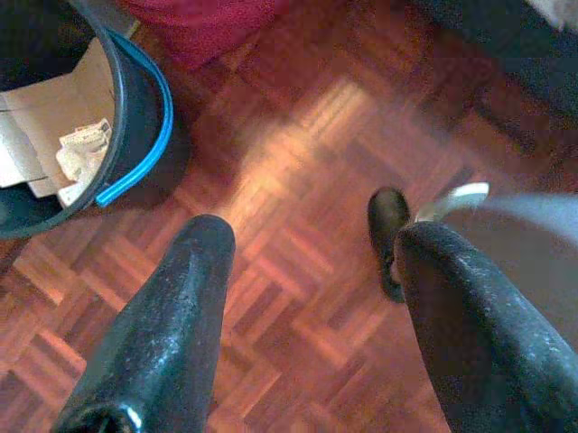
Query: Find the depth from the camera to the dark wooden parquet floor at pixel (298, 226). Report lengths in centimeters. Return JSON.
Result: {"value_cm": 67.0}
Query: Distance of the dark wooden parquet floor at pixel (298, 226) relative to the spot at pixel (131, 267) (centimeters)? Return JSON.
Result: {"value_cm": 33.9}
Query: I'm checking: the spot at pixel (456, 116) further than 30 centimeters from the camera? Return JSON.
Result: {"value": true}
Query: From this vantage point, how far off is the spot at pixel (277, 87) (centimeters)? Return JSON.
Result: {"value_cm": 66.3}
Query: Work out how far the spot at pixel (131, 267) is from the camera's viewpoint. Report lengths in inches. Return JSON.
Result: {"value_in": 28.1}
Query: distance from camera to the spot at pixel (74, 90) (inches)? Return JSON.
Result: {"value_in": 22.4}
